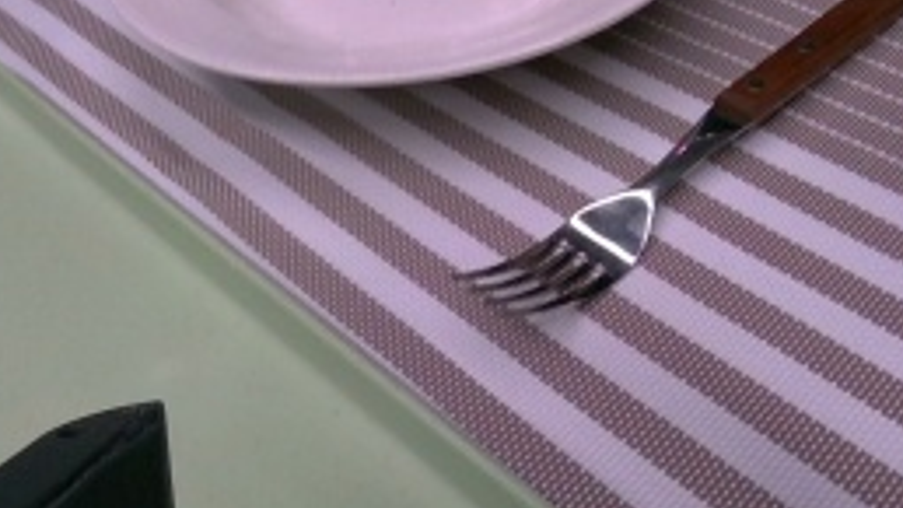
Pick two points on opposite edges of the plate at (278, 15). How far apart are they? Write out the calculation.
Real size ≈ 14.6 cm
Opposite edges: (127, 19), (617, 19)
Size in the image = 617 - 127 = 490 px
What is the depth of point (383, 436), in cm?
17.9
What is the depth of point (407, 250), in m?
0.215
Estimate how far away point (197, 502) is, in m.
0.175
